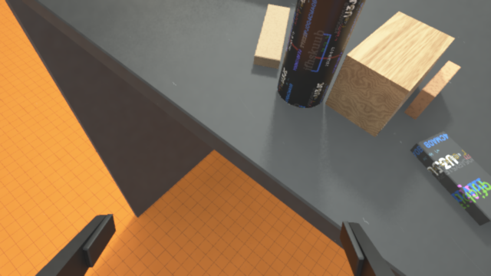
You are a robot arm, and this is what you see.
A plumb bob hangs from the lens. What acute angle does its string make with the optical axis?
36°
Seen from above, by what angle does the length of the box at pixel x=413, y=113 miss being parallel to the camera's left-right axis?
45°
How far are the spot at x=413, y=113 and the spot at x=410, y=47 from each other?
7cm
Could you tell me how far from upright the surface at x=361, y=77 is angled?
0°
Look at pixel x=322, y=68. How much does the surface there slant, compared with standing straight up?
0°
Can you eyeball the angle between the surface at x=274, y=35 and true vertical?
90°
